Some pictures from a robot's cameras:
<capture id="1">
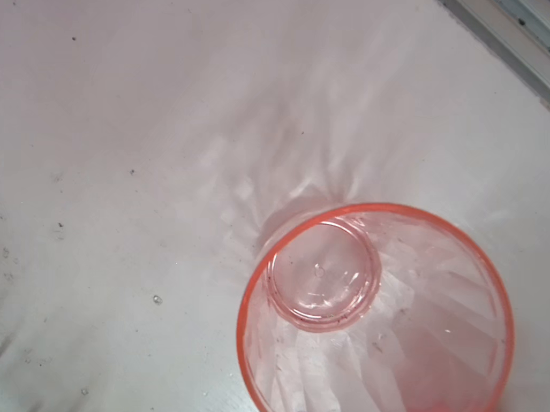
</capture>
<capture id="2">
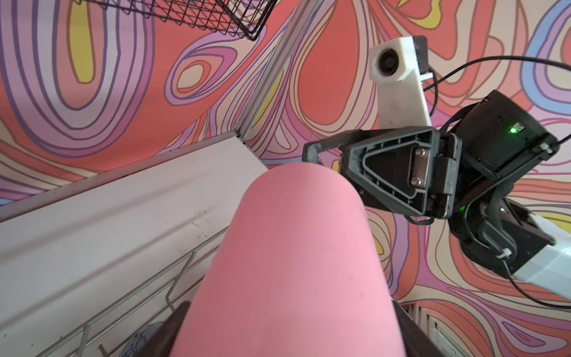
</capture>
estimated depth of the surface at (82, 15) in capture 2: 30.2 centimetres
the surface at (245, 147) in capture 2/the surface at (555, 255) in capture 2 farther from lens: the surface at (245, 147) in capture 2
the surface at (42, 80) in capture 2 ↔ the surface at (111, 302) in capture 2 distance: 29.1 centimetres
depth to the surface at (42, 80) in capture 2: 31.6 centimetres
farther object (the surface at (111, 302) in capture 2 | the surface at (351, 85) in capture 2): the surface at (351, 85) in capture 2
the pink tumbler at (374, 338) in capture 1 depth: 21.3 centimetres
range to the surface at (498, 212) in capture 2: 25.3 centimetres
